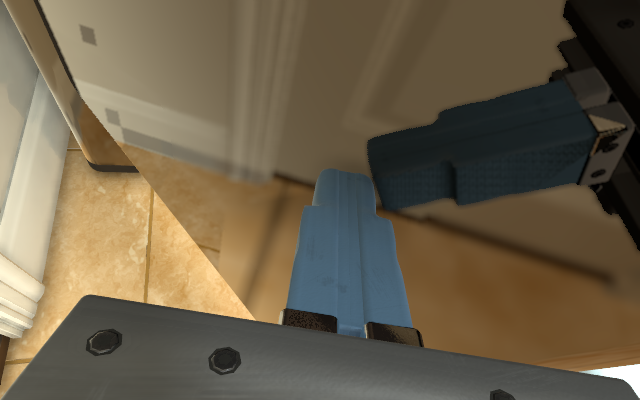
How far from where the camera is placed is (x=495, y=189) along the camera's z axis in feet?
0.354

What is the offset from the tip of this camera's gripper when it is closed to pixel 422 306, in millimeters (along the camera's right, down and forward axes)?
(36, 45, 15)

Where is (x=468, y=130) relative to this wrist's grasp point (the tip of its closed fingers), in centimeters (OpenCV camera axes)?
(3.2, -1.9, -4.9)

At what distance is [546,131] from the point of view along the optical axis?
0.089m

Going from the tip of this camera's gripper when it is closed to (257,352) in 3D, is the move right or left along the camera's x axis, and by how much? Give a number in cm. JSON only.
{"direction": "left", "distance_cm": 1.7}

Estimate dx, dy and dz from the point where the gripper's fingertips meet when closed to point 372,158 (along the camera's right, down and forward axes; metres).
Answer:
(0.011, -0.016, -0.013)

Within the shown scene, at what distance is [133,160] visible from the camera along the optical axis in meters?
0.507

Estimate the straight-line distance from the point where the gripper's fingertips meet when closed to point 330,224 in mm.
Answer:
42

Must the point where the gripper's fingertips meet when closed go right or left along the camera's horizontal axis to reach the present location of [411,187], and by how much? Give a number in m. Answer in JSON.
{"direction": "right", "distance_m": 0.023}

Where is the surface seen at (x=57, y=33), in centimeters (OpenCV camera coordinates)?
(-29.3, -18.6, 44.0)

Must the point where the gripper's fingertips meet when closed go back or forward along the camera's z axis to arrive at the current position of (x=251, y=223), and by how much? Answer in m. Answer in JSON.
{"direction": "forward", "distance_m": 0.129}

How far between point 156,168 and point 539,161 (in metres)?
0.405

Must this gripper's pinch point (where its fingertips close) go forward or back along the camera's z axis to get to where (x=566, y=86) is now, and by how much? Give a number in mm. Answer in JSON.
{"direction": "back", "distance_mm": 72}

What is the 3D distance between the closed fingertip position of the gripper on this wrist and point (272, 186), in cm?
7.5

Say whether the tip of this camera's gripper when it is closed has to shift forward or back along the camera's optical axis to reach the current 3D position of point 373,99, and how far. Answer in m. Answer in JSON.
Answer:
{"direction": "back", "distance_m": 0.029}

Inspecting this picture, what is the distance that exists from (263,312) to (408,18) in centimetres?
35.8

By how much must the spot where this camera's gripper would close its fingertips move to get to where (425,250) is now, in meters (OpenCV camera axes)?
(0.031, 0.018, -0.007)

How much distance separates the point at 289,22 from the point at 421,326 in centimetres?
13.8

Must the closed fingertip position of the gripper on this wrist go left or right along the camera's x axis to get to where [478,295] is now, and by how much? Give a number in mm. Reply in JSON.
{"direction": "right", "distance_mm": 47}

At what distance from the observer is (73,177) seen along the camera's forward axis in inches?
31.70
